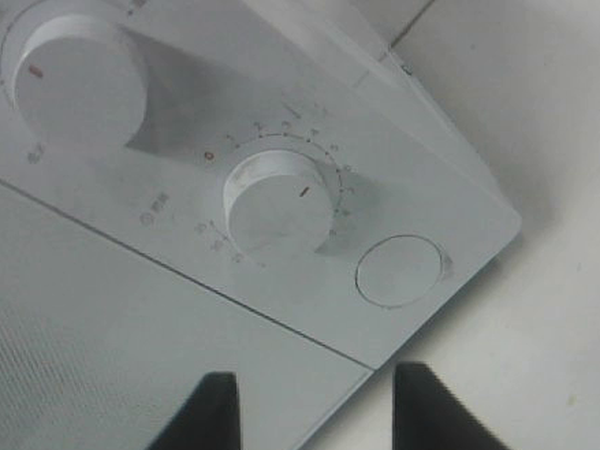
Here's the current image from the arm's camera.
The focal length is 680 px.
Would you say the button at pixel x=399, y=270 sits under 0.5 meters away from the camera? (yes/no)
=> Yes.
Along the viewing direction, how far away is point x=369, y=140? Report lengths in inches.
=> Approximately 9.3 inches.
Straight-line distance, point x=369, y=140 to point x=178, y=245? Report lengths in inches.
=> I get 3.1 inches.
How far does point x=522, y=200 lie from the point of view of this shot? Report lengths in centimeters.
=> Somewhere near 30.4 centimeters.
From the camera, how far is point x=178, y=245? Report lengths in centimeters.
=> Somewhere near 24.8 centimeters.
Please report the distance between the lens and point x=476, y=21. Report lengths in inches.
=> Its depth is about 16.4 inches.
